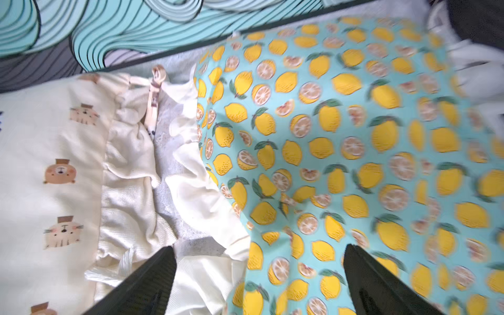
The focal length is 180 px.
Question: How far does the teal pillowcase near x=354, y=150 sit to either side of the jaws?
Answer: right by 9.1 cm

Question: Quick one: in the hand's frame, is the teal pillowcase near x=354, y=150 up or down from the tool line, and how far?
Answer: up by 2.1 cm

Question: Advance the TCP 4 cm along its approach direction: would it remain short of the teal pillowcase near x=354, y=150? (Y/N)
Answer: Y

